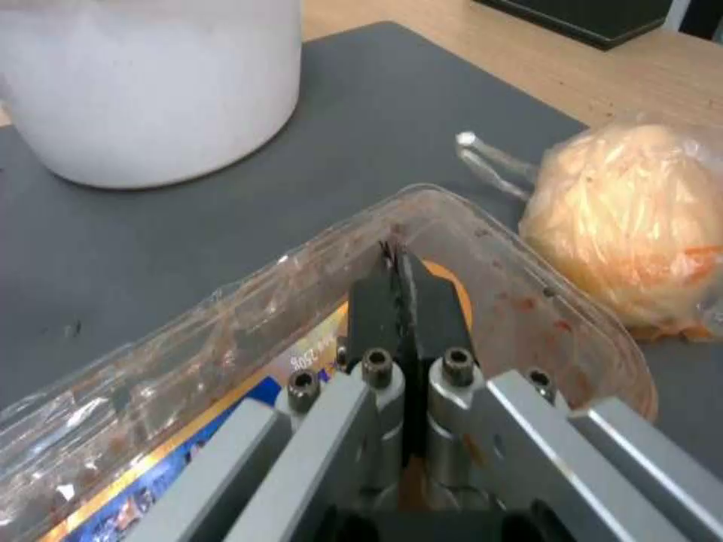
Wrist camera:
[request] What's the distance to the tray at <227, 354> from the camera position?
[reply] 15.6 centimeters
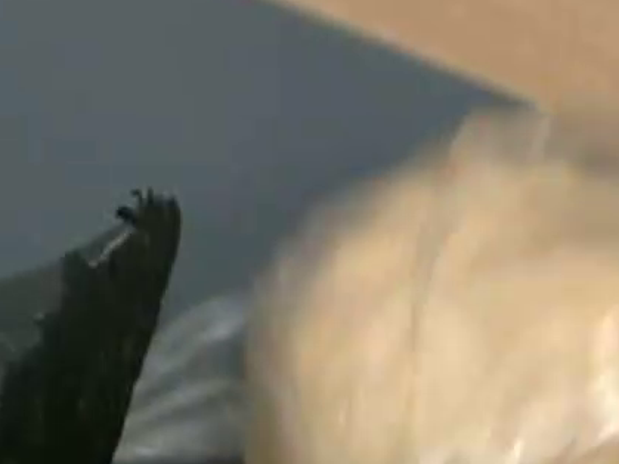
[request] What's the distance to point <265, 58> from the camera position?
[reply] 19.4 centimeters
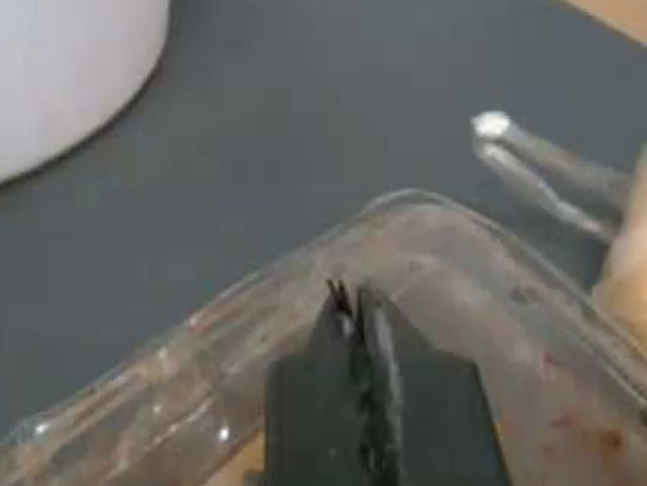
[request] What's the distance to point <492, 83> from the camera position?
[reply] 28.7 centimeters
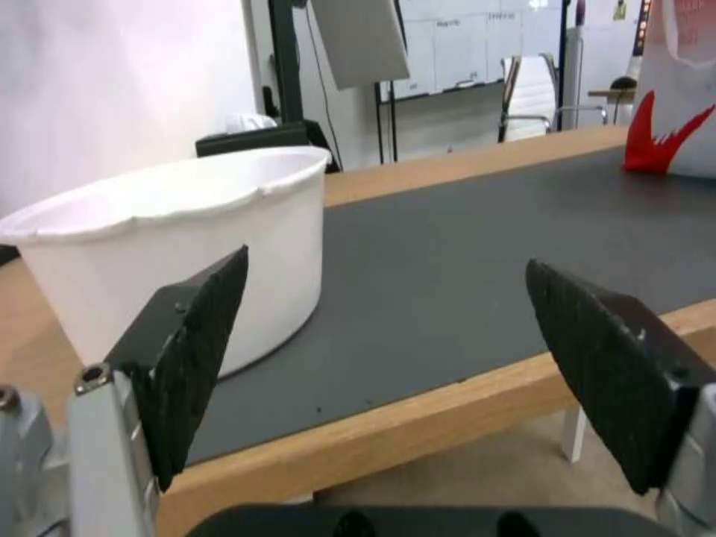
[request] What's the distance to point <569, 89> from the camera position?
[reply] 326.1 centimeters
